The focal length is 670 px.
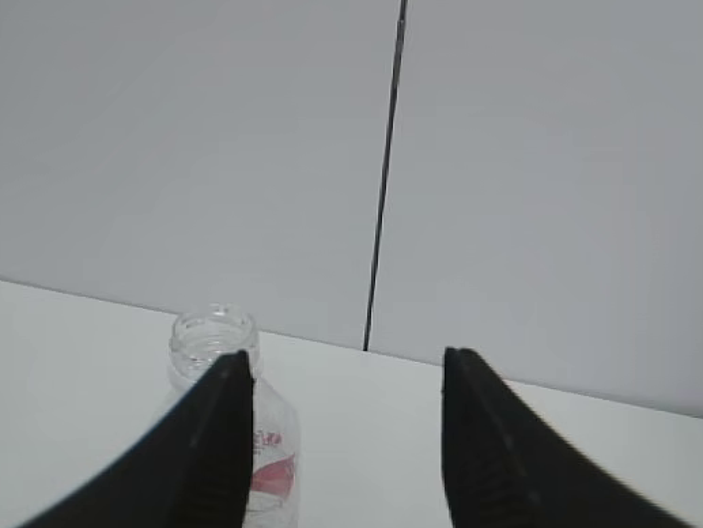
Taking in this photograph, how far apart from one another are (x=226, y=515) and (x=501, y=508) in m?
0.041

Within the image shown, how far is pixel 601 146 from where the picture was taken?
1.406ft

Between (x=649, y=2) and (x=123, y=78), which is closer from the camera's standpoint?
(x=649, y=2)

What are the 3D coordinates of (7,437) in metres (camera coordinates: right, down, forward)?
(-0.230, 0.116, 0.451)

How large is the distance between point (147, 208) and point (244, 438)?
1.468 ft

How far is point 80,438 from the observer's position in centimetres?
45.6

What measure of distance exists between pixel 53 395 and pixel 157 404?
7.4 centimetres

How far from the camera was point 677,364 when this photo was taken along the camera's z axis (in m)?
0.511

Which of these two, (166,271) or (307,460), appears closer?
(307,460)

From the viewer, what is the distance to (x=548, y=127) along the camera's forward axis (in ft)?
1.404

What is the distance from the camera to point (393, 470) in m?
0.459

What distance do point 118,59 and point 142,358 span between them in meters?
0.227

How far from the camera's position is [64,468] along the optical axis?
1.424 feet

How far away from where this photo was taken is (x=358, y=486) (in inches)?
17.47

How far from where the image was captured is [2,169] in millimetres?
534

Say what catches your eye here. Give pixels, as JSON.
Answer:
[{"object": "bottle", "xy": [259, 479]}]

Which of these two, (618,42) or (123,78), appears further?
(123,78)

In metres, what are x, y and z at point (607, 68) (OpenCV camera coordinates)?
(0.154, -0.117, 0.402)
